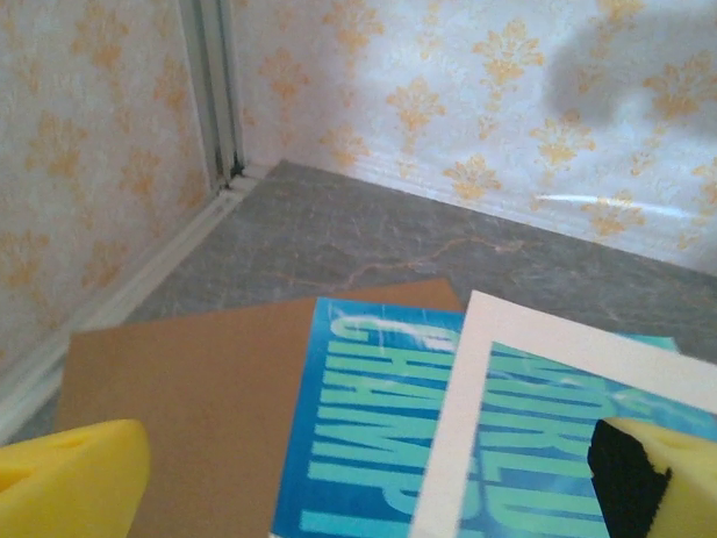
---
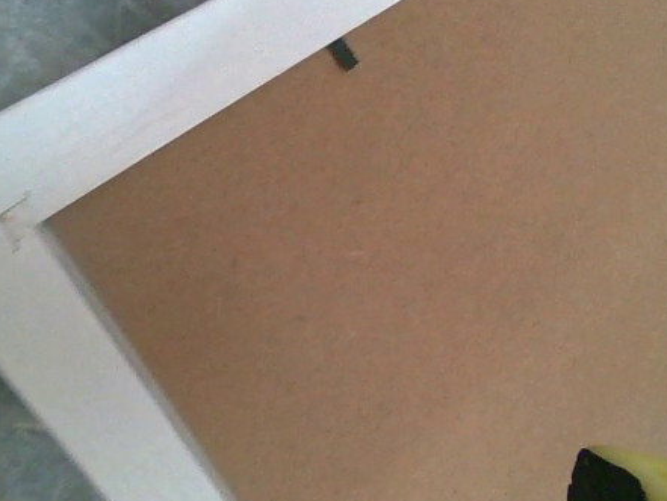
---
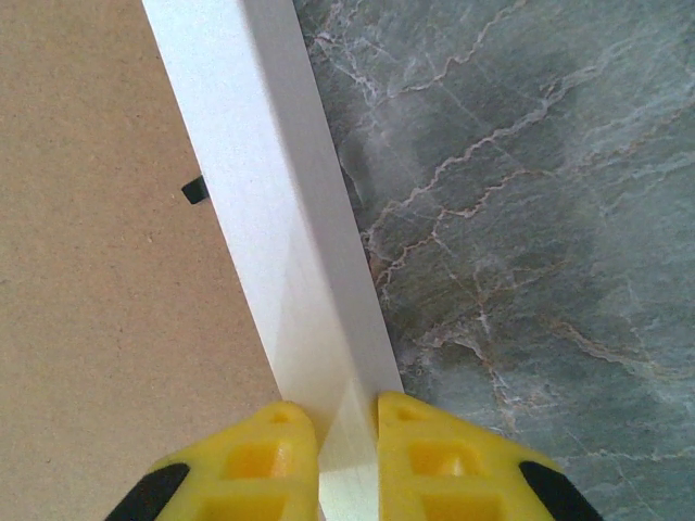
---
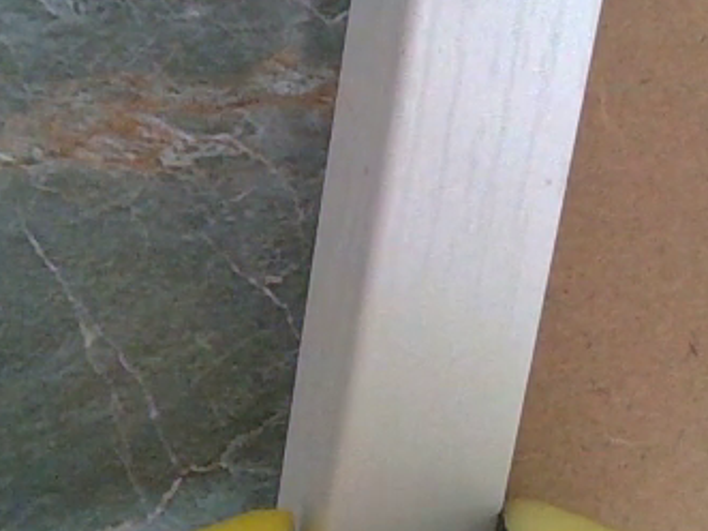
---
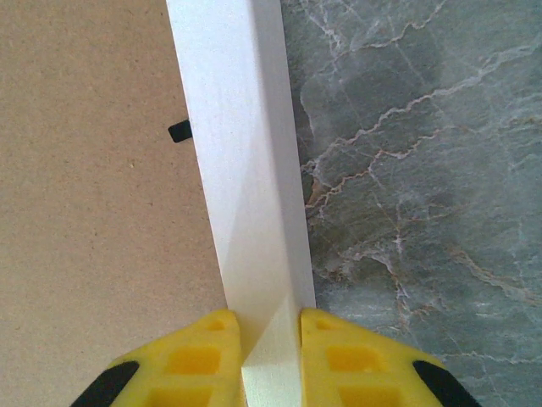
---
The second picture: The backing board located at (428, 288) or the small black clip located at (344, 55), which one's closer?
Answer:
the small black clip
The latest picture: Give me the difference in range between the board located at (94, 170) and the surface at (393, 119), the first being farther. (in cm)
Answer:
3.1 cm
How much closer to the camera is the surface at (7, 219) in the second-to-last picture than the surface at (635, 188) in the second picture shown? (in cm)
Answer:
12.2 cm
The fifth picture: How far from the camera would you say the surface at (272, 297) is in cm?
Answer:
8.3 cm
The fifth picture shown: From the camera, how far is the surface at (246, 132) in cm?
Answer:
7.4 cm
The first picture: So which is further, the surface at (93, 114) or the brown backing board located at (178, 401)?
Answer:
the surface at (93, 114)
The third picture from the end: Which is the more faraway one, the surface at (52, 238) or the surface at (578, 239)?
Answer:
the surface at (52, 238)
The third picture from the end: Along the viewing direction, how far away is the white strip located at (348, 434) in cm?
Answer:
8.5 cm
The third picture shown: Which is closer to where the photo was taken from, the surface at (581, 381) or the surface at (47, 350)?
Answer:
the surface at (581, 381)
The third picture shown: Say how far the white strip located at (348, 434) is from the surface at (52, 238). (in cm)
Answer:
11.1 cm
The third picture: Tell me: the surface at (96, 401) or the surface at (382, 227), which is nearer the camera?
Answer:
the surface at (382, 227)
